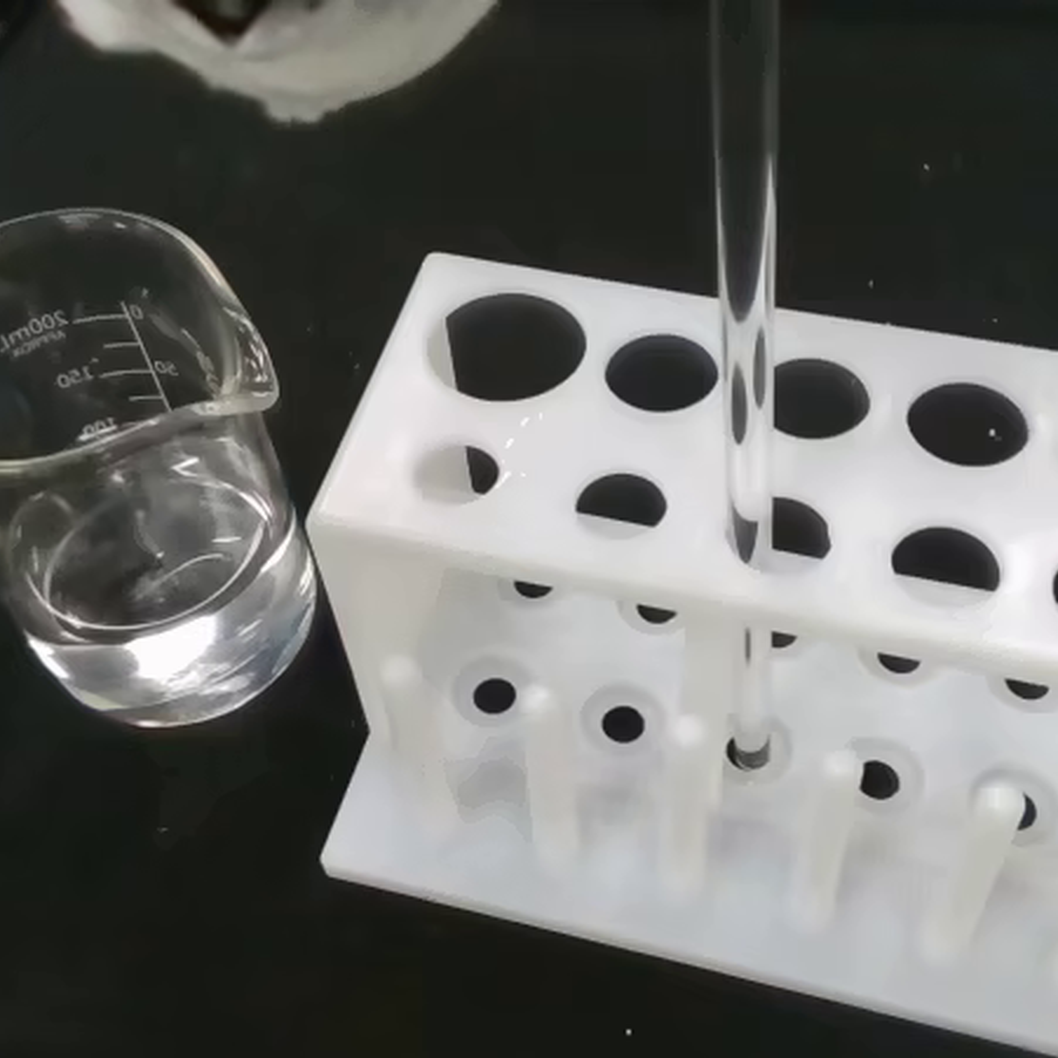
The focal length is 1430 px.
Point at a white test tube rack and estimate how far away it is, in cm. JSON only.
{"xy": [855, 704], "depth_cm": 31.9}
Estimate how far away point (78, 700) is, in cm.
33.3
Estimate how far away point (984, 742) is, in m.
0.31
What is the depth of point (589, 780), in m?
0.31
